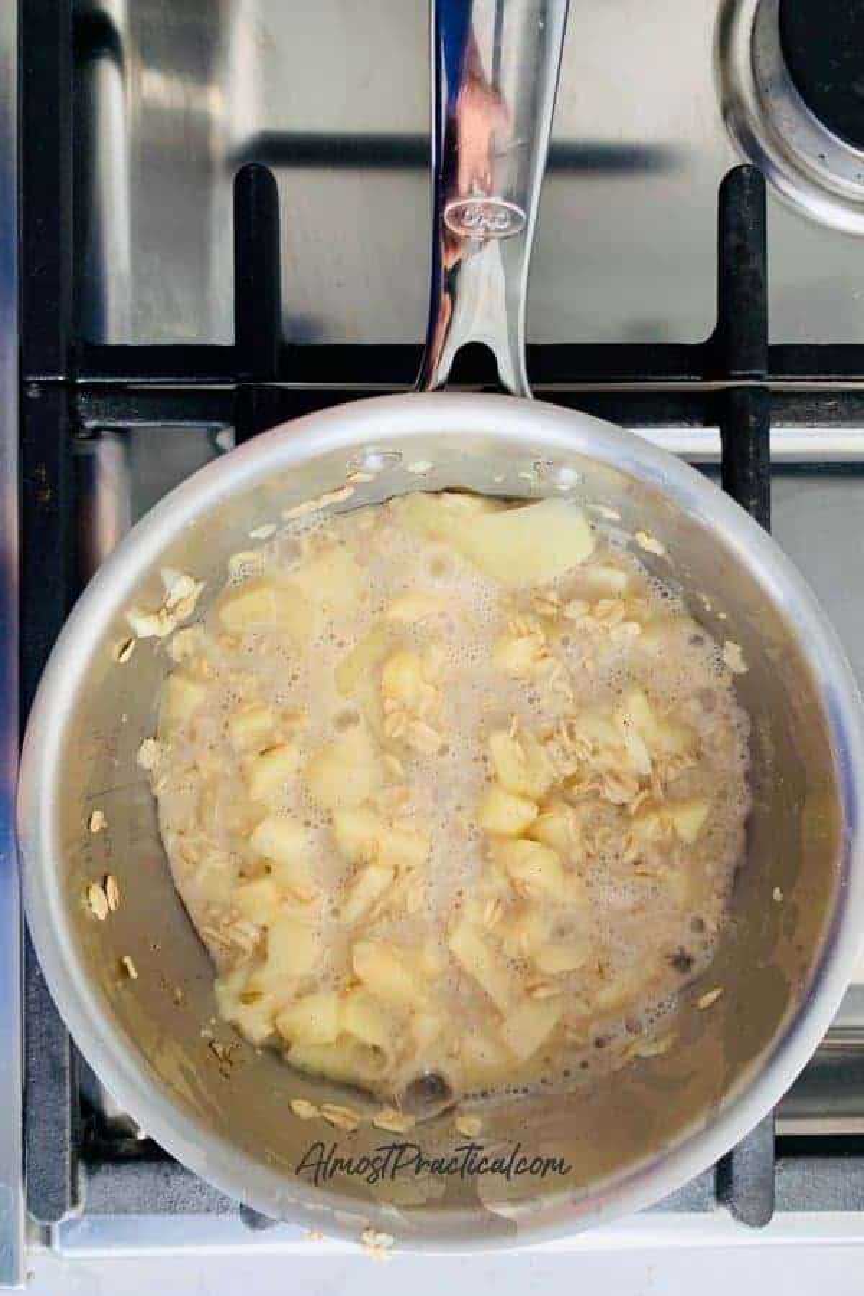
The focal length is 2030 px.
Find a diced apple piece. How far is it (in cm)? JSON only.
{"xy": [509, 536], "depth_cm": 47.0}
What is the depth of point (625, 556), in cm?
48.1
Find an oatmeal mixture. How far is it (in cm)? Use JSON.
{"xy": [452, 797], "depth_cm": 48.2}
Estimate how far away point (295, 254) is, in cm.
52.0
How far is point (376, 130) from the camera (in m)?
0.52
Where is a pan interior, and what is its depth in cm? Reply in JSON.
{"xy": [536, 1125], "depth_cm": 48.1}
